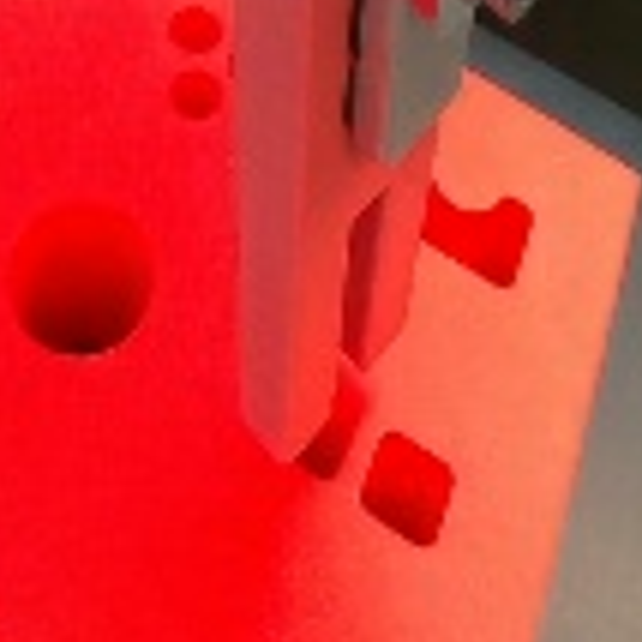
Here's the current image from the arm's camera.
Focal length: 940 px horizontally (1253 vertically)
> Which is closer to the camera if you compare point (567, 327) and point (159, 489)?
point (159, 489)
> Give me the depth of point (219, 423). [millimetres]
216
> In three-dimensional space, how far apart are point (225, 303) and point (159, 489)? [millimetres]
41
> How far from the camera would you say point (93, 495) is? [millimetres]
203
